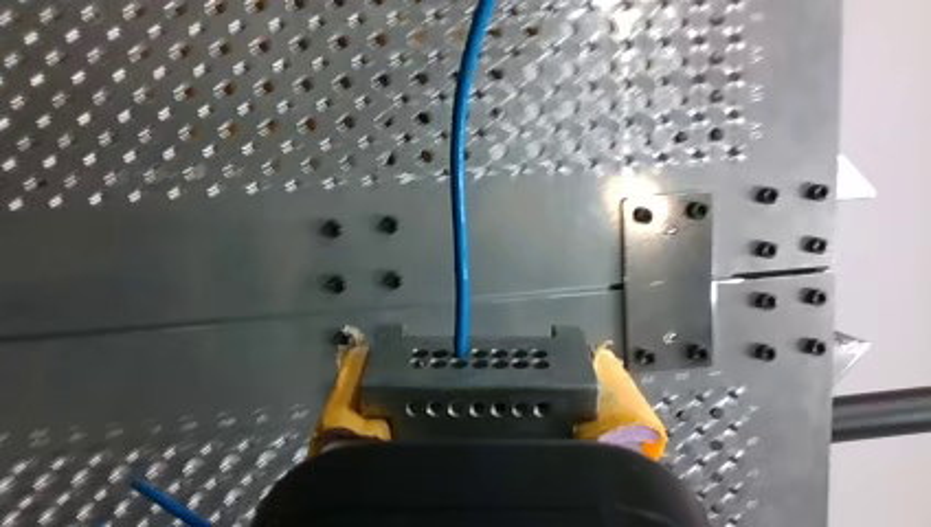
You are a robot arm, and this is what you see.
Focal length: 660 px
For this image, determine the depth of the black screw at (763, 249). Its depth is about 374mm.
